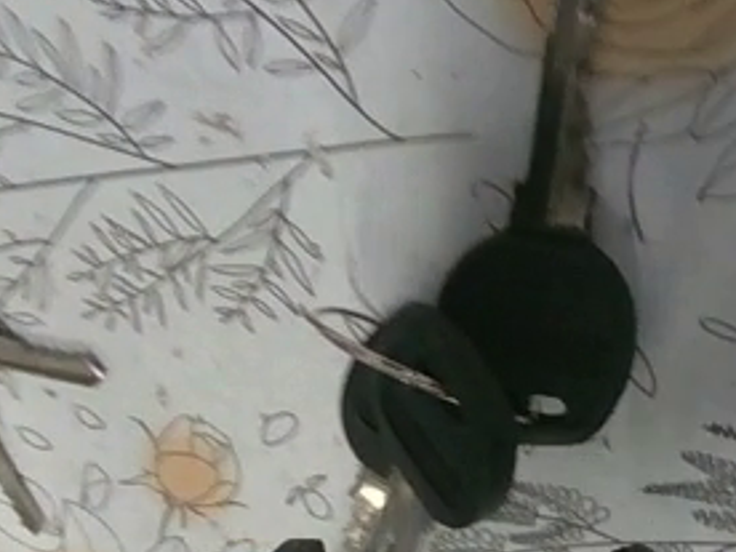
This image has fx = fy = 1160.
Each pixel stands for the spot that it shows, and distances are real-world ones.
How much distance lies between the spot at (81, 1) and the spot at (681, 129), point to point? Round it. It's about 9 centimetres.
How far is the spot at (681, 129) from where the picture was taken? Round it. It's about 14 centimetres away.
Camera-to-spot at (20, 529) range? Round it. I'd say 22 centimetres.
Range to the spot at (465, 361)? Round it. About 14 centimetres from the camera.
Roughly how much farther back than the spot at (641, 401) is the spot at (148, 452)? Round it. by 5 centimetres
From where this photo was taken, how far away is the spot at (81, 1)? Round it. Its depth is about 18 centimetres.
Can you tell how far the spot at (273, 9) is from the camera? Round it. The camera is 16 centimetres from the spot at (273, 9).
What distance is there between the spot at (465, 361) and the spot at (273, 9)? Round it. Approximately 5 centimetres.
